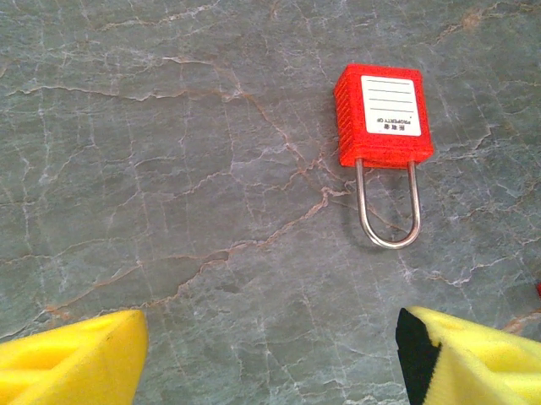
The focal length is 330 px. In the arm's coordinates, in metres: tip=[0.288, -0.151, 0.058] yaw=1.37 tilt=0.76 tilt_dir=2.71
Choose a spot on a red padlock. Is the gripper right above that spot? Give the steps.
Red padlock: pixel (382, 118)
Spot straight below the gripper: (248, 317)
Error right in the image ~ 0.057 m
Error up in the image ~ 0.086 m
Image right, in the arm's axes = (cos(yaw), sin(yaw)) = (cos(1.37), sin(1.37)) = (0.199, 0.980)
Image up, in the arm's axes = (-sin(yaw), cos(yaw)) = (-0.980, 0.199)
Move = error right * image right + error up * image up = 0.057 * (0.199, 0.980) + 0.086 * (-0.980, 0.199) = (-0.073, 0.073) m
Goal = tip + move = (0.288, -0.151) + (-0.073, 0.073) = (0.215, -0.078) m
Length of the move = sqrt((-0.073)**2 + 0.073**2) = 0.103 m
Lined up (within 0.02 m)? 0.103 >= 0.02, so no
